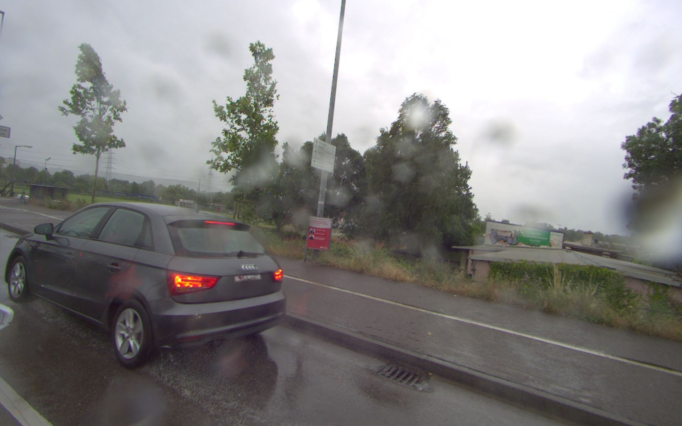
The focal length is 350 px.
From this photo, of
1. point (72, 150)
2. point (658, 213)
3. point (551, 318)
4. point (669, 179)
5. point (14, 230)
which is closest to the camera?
point (551, 318)

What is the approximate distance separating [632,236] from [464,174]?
88.7ft

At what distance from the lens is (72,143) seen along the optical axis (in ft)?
74.2

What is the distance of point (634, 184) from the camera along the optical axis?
2676cm

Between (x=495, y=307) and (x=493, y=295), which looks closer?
(x=495, y=307)

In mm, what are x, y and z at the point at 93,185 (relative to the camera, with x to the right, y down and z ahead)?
(-13432, -1940, 18935)

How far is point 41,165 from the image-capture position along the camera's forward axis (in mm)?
21749

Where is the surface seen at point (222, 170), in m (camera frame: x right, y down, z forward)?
(-4.33, -1.81, 12.67)

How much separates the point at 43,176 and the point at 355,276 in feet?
76.9

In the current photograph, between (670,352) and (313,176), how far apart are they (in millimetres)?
36423

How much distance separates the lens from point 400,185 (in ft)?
118

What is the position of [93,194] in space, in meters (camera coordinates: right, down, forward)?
(-13.47, -1.45, 18.93)

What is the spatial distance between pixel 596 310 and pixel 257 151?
10.3m

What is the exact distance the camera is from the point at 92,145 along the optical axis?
18.8m

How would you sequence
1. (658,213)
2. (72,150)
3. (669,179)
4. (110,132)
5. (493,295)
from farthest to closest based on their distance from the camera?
1. (669,179)
2. (658,213)
3. (72,150)
4. (110,132)
5. (493,295)

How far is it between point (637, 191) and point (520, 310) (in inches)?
1129

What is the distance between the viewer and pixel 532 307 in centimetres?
721

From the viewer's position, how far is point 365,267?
9.12m

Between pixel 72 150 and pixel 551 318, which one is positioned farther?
pixel 72 150

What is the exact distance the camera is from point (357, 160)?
41.1 m

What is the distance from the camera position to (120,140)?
1865cm

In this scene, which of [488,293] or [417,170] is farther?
[417,170]

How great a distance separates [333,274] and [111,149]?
58.4 ft
